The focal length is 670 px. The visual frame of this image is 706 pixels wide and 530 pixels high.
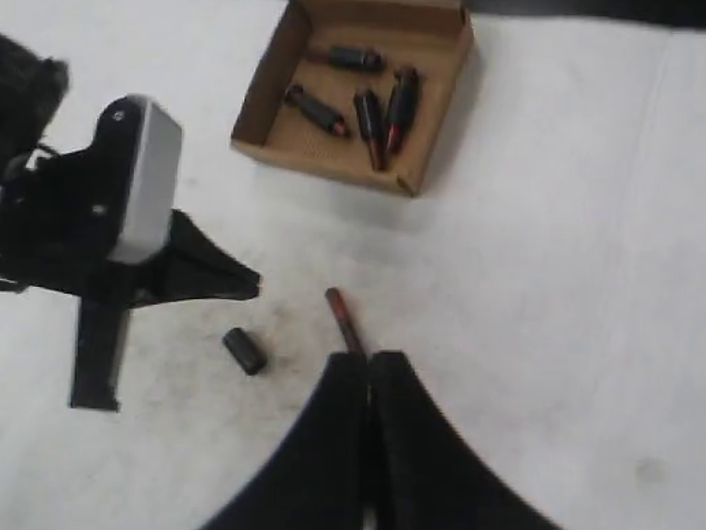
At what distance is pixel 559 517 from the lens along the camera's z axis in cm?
39.5

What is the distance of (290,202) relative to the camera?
1.762 feet

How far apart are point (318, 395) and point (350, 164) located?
0.44 metres

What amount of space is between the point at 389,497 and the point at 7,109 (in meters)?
0.24

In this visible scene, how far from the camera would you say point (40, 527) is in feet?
1.78

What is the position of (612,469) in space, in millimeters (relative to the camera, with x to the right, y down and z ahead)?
(147, 115, 390)

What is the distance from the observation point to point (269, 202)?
0.55 m

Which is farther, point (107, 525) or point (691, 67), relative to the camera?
point (107, 525)

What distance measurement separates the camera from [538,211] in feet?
1.48

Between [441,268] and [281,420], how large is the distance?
15.5cm

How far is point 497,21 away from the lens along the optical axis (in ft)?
1.67

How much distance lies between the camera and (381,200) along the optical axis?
50.4 centimetres

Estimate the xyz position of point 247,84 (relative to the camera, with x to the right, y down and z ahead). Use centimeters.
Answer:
(-9.4, -16.2, 59.2)

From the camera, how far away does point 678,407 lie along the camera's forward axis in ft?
1.26

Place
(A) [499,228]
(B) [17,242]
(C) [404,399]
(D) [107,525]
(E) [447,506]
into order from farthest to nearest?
1. (D) [107,525]
2. (A) [499,228]
3. (B) [17,242]
4. (C) [404,399]
5. (E) [447,506]

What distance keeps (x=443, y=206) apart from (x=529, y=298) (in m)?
0.09

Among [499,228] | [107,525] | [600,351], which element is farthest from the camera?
[107,525]

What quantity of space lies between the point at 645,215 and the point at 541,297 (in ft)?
0.27

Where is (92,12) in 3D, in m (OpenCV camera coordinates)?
(-0.279, -0.269, 0.709)

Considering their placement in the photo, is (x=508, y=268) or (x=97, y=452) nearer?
(x=508, y=268)

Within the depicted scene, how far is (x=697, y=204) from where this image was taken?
0.41 metres

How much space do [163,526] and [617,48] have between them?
468 mm
